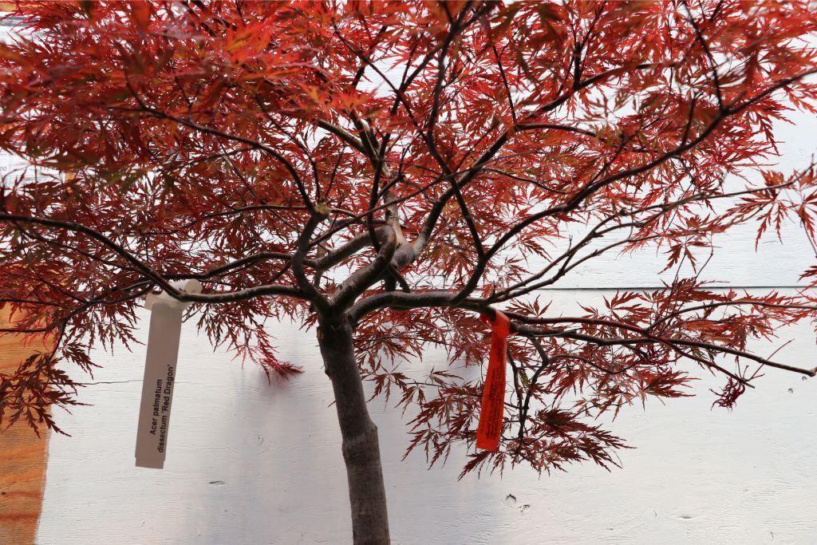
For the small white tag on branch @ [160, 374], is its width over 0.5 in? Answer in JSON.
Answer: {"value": true}
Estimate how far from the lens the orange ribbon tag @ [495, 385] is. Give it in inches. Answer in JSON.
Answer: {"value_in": 30.7}
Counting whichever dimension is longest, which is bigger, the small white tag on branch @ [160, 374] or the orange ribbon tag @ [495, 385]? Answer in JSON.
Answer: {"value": "small white tag on branch"}
